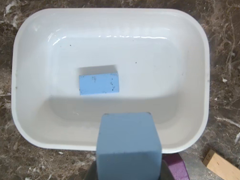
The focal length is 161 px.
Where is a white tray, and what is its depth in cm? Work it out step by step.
Pixel: (198, 39)
Edge pixels: (11, 76), (209, 82)
Apparent span = √((209 − 11)² + (82 − 76)²) = 198 px
True span ≈ 24.4 cm
Distance = focal length × true span / apparent span = 161 × 24.4 / 198 = 19.8 cm
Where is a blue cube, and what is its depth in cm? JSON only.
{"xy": [127, 146], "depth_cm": 7.3}
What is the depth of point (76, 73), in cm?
26.3
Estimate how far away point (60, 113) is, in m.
0.26
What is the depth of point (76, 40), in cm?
26.4
